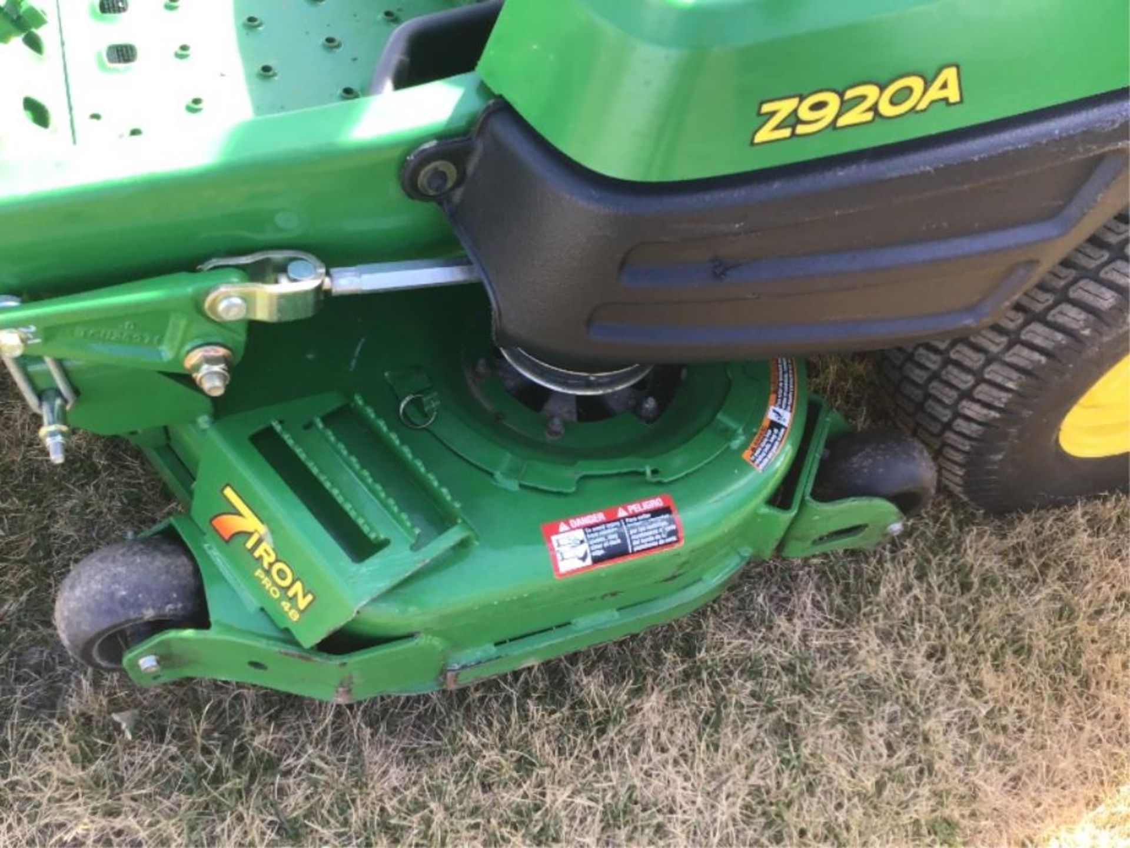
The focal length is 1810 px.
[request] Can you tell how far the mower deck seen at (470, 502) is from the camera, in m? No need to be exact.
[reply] 1.77m
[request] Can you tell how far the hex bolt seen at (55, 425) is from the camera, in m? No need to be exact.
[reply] 1.67m
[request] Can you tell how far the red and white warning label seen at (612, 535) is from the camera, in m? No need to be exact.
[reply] 1.77m
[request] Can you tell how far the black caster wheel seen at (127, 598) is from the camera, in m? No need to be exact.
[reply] 1.75m
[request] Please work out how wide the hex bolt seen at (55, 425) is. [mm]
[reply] 26mm
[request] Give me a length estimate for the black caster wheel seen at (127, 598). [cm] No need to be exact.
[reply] 15cm
